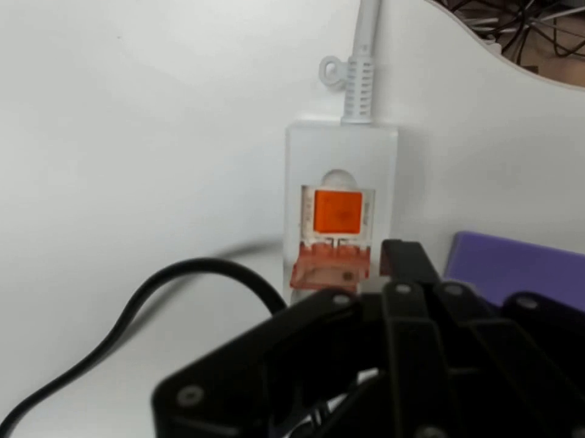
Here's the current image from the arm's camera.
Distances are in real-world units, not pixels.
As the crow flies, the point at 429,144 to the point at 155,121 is 5.8 inches.
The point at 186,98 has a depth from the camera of 9.5 inches.
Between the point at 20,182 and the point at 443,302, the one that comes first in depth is the point at 443,302.
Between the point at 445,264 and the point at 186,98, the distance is 6.6 inches.
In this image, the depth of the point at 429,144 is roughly 9.0 inches.
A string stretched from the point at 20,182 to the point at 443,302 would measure 9.9 inches.
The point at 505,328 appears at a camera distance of 3.9 inches.
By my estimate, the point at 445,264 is 9.7 inches from the camera.
